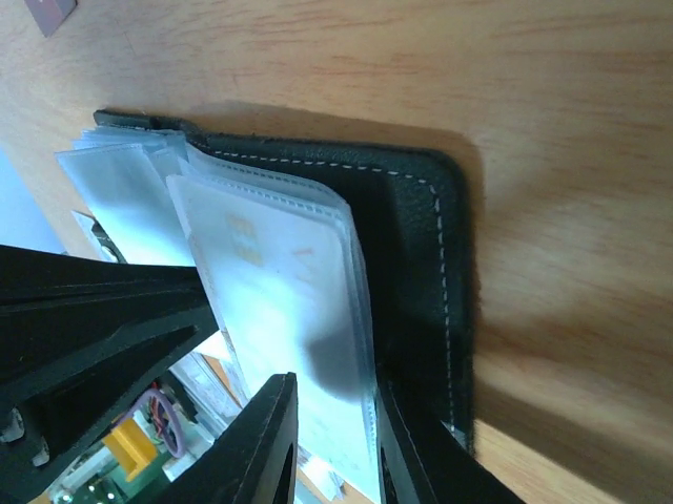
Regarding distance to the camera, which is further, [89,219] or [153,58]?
[89,219]

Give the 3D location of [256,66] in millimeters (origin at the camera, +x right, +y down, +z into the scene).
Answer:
(-15, -35, 80)

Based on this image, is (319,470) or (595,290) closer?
(595,290)

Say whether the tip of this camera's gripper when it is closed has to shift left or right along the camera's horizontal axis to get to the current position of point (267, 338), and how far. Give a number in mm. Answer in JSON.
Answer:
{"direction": "left", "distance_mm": 18}

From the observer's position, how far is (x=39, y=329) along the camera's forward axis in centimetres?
8.7

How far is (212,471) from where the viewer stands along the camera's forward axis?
5.5cm

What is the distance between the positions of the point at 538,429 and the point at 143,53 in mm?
129

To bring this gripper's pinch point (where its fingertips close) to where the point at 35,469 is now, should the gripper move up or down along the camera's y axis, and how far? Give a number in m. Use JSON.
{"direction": "down", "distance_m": 0.023}

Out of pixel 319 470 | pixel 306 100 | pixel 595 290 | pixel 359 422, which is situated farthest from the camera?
pixel 319 470

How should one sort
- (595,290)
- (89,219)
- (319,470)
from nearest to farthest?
1. (595,290)
2. (319,470)
3. (89,219)

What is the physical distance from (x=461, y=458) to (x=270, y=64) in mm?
73

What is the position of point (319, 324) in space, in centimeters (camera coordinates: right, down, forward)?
(-0.3, 1.6, 8.7)

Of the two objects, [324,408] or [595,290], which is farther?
[324,408]

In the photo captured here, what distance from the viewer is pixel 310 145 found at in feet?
0.250

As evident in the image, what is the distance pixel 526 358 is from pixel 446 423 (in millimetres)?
30

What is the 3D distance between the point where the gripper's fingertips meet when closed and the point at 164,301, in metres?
0.052

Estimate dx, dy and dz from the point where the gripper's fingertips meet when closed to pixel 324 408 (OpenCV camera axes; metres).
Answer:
(-0.003, 0.008, 0.013)

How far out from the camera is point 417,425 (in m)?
0.067

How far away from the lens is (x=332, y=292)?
0.256 feet

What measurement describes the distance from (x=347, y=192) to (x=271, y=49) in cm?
2.9

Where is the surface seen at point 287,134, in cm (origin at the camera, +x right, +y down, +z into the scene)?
(-0.9, -2.3, 8.4)

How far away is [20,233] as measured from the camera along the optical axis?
0.626 m

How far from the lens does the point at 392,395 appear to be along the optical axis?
8.0 cm

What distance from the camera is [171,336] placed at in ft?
0.413

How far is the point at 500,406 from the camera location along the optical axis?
0.262 ft

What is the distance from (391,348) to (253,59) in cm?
6.5

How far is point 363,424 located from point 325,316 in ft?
0.108
